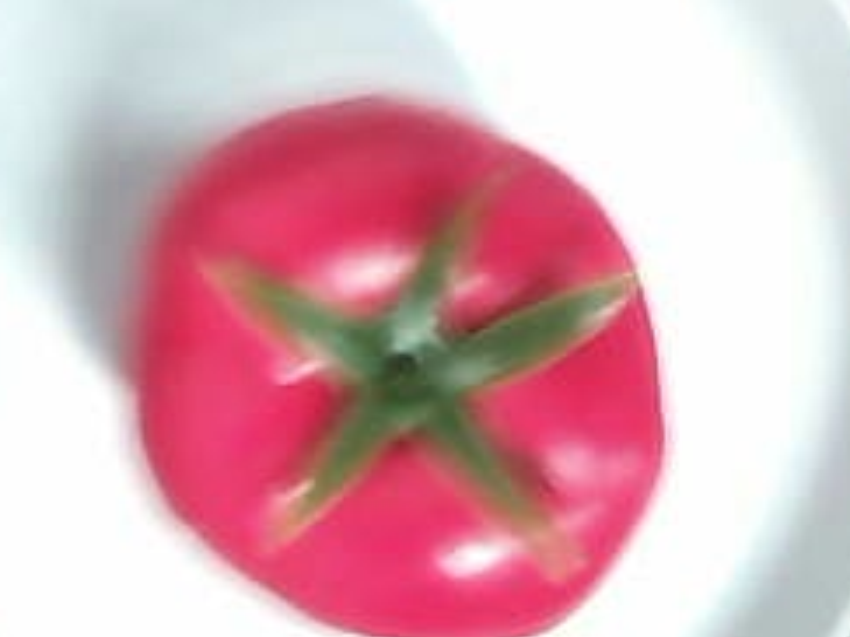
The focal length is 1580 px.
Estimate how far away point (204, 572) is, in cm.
27.2
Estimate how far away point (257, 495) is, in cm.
21.0
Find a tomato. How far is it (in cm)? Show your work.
Position in the image: (393, 365)
Opposite edges: (139, 339), (660, 400)
Size in pixels = √((660 − 139)² + (400 − 339)²) = 525 px
Physical size ≈ 7.1 cm
Distance = focal length × physical size ÷ size in pixels = 1580 × 7.1 ÷ 525 = 21.4 cm
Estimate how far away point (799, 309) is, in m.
0.272
